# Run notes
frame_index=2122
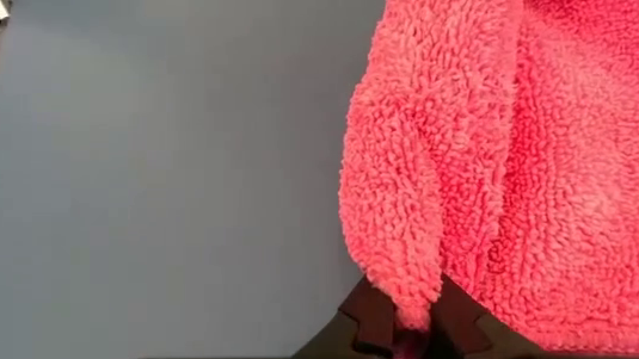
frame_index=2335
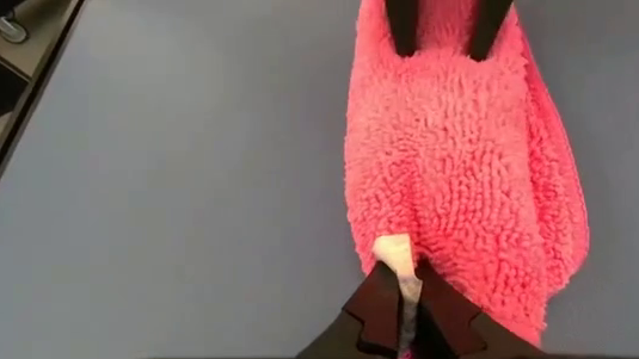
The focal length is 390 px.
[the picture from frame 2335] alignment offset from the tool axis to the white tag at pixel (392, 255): Left 2 mm / up 9 mm.
